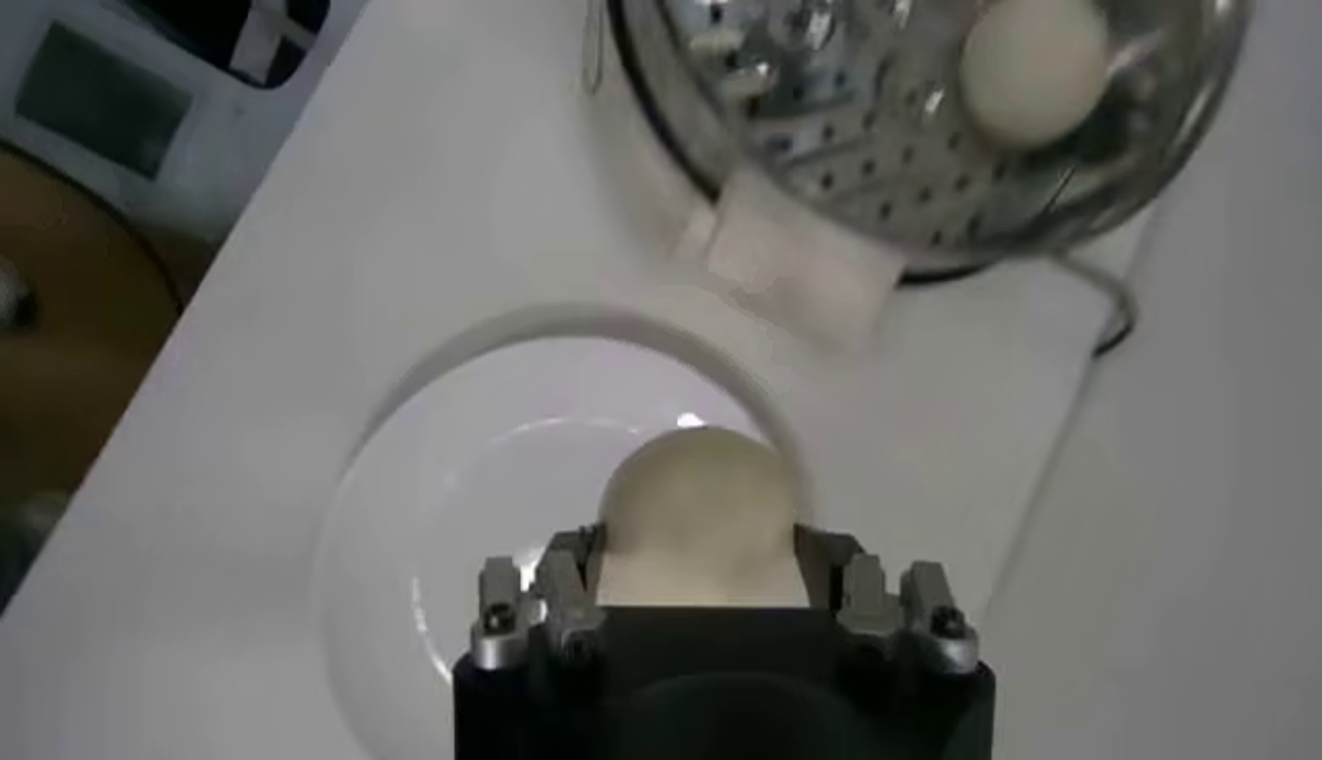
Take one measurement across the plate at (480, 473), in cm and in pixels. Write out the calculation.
True size ~ 28.2 cm
Opposite edges: (329, 676), (653, 352)
Size in the image = sqrt((653 - 329)**2 + (676 - 352)**2) = 458 px
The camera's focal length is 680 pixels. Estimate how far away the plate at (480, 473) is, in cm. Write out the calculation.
Depth = focal length * true size / size in the image = 680 * 28.2 / 458 = 41.9 cm
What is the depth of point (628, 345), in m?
0.447
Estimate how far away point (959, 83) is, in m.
0.363
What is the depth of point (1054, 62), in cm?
33.5
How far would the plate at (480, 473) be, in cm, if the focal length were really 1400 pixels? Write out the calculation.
Depth = focal length * true size / size in the image = 1400 * 28.2 / 458 = 86.2 cm
